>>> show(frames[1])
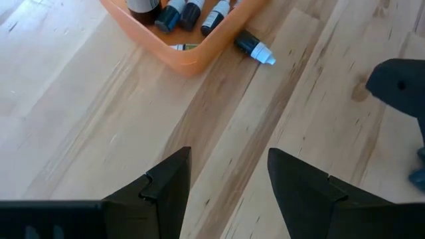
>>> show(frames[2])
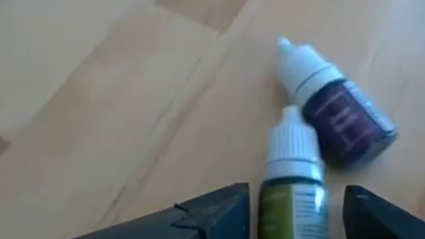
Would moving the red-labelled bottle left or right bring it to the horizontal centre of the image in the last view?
Left.

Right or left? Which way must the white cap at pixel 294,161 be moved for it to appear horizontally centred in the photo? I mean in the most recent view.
Left.

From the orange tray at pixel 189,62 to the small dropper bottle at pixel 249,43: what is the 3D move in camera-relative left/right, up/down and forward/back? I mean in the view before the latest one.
Right: 2.3 inches, up: 1.1 inches, forward: 1.2 inches.

